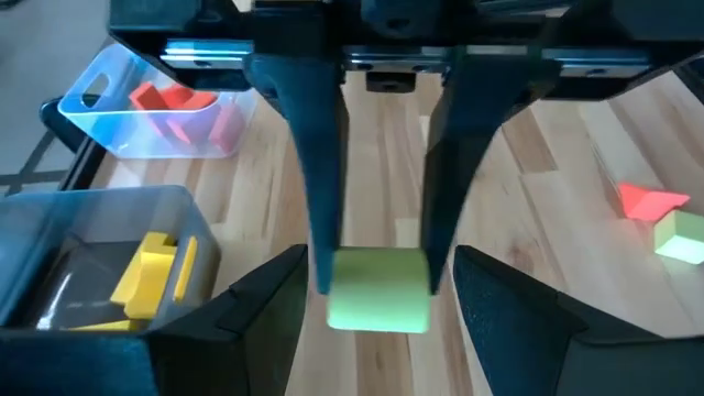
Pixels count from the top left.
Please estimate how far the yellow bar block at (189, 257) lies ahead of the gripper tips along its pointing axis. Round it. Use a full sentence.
In the pointing direction, the distance still to close between the jaws and the yellow bar block at (189, 257) is 16 cm.
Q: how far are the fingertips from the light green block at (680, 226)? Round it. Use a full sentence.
Measured from the fingertips, the light green block at (680, 226) is 31 cm away.
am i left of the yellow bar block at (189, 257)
No.
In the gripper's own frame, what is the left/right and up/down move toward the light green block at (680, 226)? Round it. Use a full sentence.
The sideways and vertical offset from the gripper's axis to the light green block at (680, 226) is 26 cm to the right and 6 cm down.
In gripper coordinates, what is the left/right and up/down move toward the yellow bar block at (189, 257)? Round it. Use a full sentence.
Aligning the claw with the yellow bar block at (189, 257) in the gripper frame takes 14 cm to the left and 9 cm down.
